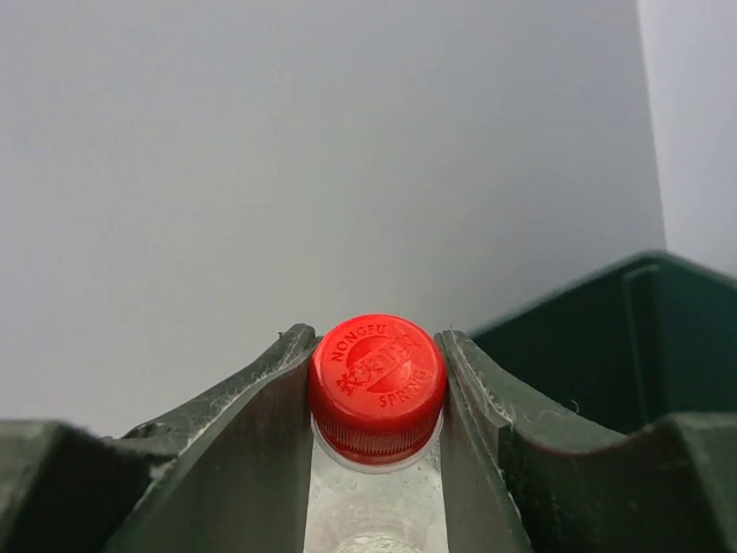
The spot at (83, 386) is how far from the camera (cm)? 62.9
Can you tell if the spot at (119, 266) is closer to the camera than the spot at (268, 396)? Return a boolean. false
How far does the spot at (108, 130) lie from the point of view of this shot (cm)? 51.2
